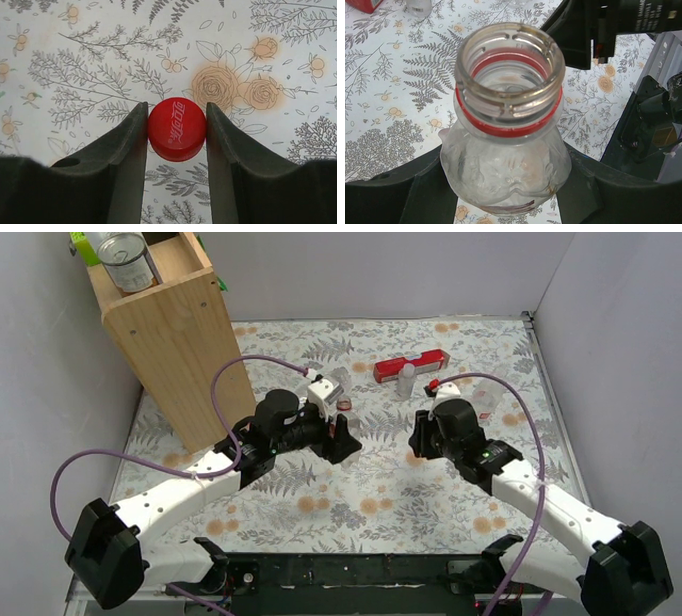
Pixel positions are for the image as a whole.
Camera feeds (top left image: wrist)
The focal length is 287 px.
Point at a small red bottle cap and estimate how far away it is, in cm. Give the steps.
Pixel: (177, 130)
Opposite edges: (176, 97), (176, 161)
Apparent size = 161 - 97 = 64 px
Actual size ≈ 3.2 cm
Distance from the camera = focal length * actual size / apparent size = 287 * 3.2 / 64 = 14.4 cm
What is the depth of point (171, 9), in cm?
25.8
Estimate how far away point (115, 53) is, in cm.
26.7
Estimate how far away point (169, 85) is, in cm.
25.8
